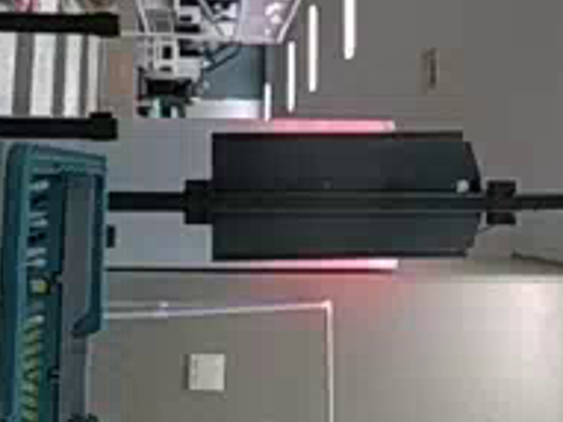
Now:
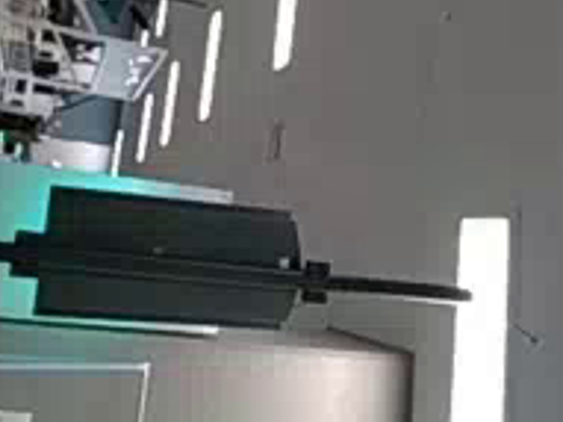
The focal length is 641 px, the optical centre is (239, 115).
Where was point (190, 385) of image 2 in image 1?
[374, 320]
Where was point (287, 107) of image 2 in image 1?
[437, 30]
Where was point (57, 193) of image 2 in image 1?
[217, 139]
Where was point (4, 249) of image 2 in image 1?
[176, 199]
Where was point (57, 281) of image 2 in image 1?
[231, 226]
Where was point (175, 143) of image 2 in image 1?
[324, 86]
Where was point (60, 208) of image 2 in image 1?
[222, 153]
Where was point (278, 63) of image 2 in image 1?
out of view
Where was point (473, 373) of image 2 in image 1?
out of view
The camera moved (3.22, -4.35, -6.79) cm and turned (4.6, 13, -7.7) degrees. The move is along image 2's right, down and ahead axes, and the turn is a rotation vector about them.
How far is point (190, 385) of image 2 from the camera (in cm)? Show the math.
In image 1: (374, 320)
Lens distortion: small
Without the rotation = (374, 320) rotated by (-4.6, -13, 7.7) degrees = (196, 381)
Shift in x = 196 - 190 = 6 px, too small to triangulate
Depth ~ 234.9 cm
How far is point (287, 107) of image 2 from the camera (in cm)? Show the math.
In image 1: (437, 30)
Lens distortion: small
Without the rotation = (437, 30) rotated by (-4.6, -13, 7.7) degrees = (291, 101)
Shift in y = 101 - 107 = -6 px, too small to triangulate
Depth ~ 451.4 cm
